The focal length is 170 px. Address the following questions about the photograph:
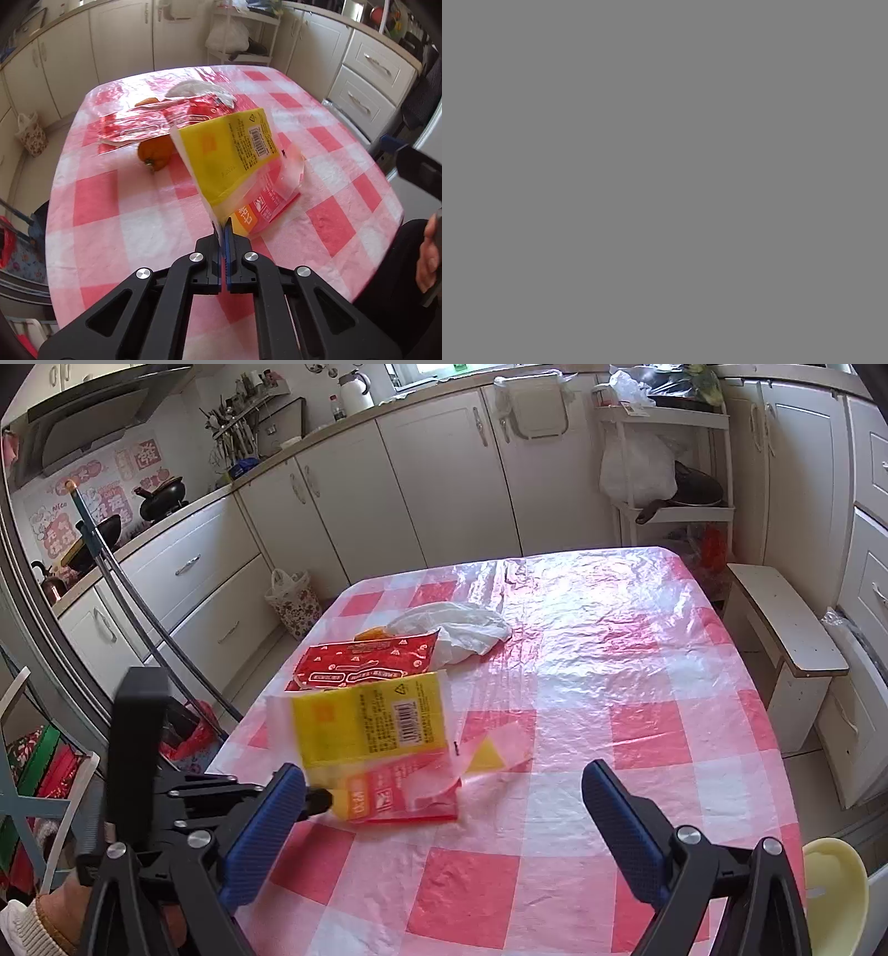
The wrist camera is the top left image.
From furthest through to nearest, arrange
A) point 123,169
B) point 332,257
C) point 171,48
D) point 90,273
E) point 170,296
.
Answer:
point 171,48
point 123,169
point 332,257
point 90,273
point 170,296

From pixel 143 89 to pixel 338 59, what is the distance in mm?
861

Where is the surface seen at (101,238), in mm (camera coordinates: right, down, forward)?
(-101, 49, 114)

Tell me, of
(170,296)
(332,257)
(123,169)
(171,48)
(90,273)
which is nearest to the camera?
(170,296)

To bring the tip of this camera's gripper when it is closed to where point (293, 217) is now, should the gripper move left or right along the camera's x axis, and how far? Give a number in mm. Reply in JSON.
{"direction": "right", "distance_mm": 72}

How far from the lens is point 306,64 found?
69.3cm

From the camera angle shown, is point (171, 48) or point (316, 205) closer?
point (316, 205)

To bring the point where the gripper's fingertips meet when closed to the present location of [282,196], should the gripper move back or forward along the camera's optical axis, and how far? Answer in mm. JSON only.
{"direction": "forward", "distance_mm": 29}

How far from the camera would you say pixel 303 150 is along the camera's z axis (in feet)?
0.688

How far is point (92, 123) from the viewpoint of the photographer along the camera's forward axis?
19.5 cm

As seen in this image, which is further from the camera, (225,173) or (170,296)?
(225,173)

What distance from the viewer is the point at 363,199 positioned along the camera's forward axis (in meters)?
0.171

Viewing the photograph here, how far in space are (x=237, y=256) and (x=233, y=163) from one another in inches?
2.68

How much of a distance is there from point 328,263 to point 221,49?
983mm

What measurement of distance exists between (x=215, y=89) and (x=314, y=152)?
0.589 feet

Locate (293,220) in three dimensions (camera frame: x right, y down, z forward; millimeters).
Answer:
(71, 37, 148)

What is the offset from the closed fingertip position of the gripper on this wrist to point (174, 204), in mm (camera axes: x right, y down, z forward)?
(-38, -14, 14)

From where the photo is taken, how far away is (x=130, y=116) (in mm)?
163

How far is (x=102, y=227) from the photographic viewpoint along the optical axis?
11.9 centimetres

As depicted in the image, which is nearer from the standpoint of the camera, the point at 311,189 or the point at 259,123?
the point at 259,123

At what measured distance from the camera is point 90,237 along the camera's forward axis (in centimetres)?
11.2

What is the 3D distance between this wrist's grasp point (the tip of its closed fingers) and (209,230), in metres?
0.010

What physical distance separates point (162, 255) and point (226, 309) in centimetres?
6.4

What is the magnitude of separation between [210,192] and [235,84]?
27.9 cm

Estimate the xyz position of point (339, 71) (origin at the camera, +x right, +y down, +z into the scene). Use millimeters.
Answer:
(580, -528, 536)

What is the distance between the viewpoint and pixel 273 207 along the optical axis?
5.99 inches

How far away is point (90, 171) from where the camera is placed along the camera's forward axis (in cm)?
15.0
